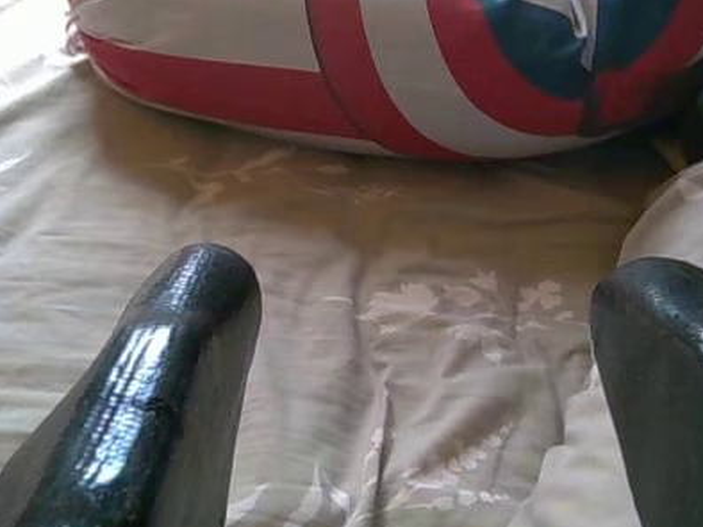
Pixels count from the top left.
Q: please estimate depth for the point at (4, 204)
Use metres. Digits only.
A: 0.597
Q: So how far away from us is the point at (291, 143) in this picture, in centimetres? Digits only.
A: 71.7
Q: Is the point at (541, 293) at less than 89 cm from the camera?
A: yes
